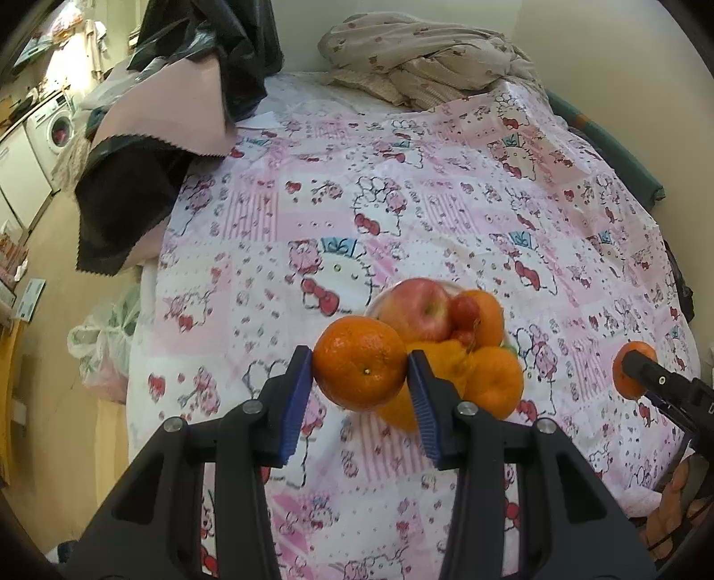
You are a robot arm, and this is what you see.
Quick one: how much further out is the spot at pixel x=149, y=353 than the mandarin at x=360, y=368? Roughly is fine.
14 centimeters
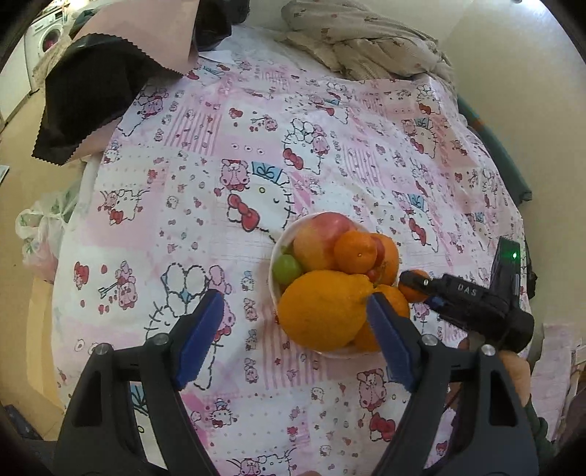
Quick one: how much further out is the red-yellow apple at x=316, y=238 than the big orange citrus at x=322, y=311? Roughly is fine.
6 centimeters
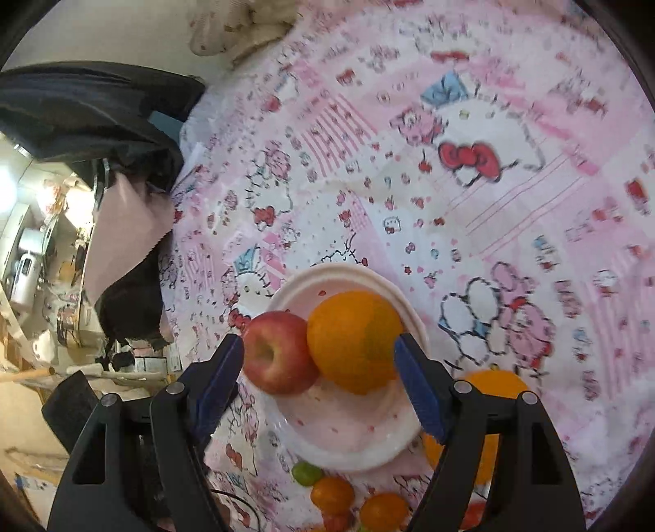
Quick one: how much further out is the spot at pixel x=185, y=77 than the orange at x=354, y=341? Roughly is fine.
68 centimeters
